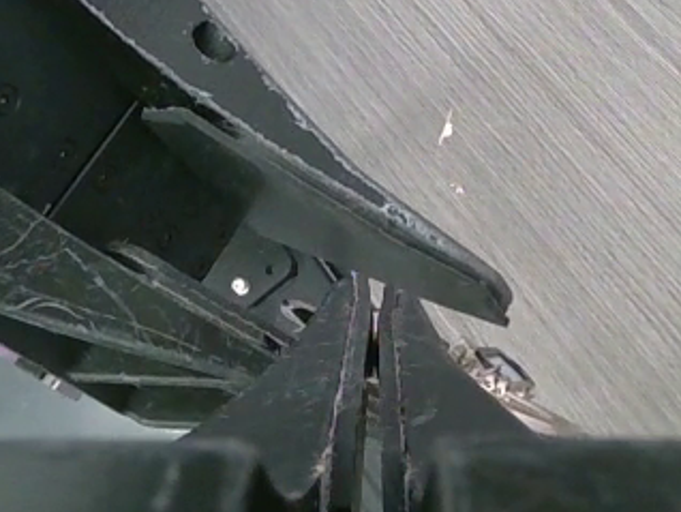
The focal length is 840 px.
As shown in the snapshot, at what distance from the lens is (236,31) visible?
1.874 feet

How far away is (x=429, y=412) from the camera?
0.295 ft

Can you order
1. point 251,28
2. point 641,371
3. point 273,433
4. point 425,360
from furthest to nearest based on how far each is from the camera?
point 251,28 > point 641,371 > point 425,360 > point 273,433

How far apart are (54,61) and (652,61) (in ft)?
1.301

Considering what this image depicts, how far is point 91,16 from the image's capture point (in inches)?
6.06

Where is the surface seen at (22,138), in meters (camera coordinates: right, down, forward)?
(-0.061, -0.023, 0.164)

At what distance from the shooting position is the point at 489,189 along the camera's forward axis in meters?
0.492

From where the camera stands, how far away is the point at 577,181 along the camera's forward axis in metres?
0.475

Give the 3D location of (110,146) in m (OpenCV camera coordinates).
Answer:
(-0.047, -0.023, 0.175)

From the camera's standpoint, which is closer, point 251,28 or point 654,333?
point 654,333

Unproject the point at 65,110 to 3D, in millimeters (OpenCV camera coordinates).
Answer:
(-54, -29, 168)

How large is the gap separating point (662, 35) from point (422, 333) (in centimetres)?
42.1

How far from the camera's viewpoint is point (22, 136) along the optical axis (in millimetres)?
164

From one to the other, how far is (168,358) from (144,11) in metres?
0.065

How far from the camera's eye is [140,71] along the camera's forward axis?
16.3cm

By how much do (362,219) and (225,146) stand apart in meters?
0.032

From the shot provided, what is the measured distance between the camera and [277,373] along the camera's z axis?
102mm

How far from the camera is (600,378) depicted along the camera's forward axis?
45.2 centimetres

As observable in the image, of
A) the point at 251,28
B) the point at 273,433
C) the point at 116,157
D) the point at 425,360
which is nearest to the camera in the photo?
the point at 273,433

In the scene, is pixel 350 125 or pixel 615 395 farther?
pixel 350 125

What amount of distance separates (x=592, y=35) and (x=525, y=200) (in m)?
0.108

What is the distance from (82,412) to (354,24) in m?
0.305

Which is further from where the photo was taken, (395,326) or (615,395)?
(615,395)
